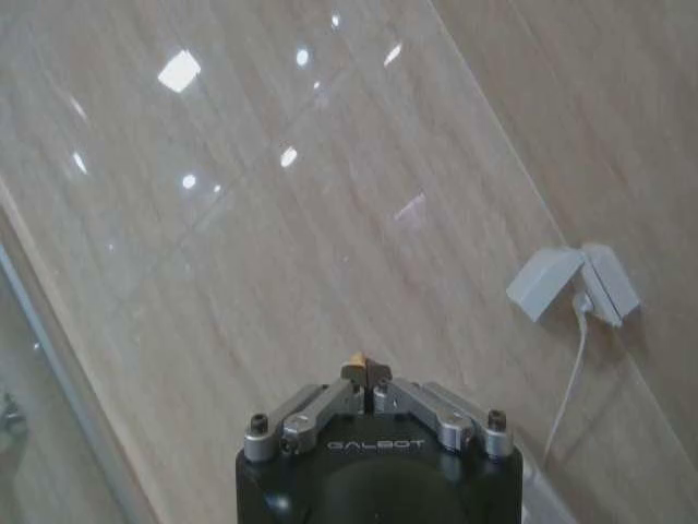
The estimated depth of the spot at column 447, row 248 from the camera is 48.5 cm.
The spot at column 472, row 217 sits 47.9 cm from the camera.
The spot at column 124, row 484 is at a depth of 52.8 cm.
